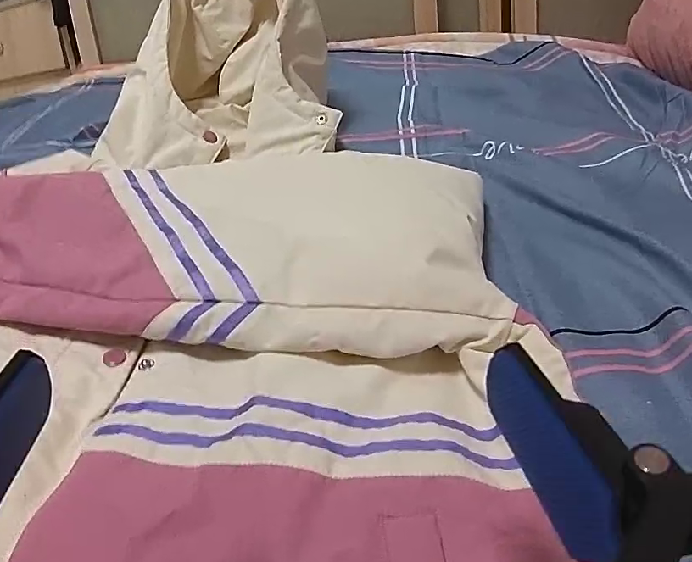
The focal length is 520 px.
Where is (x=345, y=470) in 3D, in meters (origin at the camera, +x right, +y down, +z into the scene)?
(0.002, 0.081, 0.212)

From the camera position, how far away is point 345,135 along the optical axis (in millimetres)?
577

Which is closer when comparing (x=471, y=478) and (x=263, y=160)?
(x=471, y=478)

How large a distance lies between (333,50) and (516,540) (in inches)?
34.71

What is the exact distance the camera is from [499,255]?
38.4 cm

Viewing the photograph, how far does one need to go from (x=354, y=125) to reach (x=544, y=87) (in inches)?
12.29

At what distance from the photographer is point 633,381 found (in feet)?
0.878

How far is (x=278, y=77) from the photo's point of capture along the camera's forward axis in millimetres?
451

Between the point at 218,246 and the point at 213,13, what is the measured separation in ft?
1.321

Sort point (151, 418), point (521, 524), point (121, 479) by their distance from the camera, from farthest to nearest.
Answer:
point (151, 418) > point (121, 479) > point (521, 524)

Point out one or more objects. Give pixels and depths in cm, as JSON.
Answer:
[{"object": "blue striped bed sheet", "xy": [661, 244], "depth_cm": 34.9}]

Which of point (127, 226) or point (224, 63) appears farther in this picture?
point (224, 63)

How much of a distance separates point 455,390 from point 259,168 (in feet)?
0.782

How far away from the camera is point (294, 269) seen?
0.296m

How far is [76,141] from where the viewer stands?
54.5 centimetres

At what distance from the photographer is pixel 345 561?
0.586ft

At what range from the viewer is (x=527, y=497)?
196mm

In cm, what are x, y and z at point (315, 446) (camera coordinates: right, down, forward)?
(-1.2, 7.4, 22.5)
